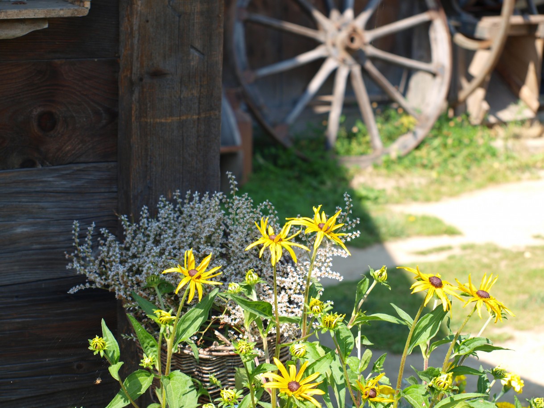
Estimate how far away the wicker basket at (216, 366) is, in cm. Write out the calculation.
Edge pixels: (137, 362), (289, 355)
Physical size: about 26.3 cm
Size in the image = sqrt((289 - 137)^2 + (362 - 355)^2) = 152 px
Focal length: about 1630 px
Distance from the camera = focal length * physical size / size in the image = 1630 * 26.3 / 152 = 282.0 cm
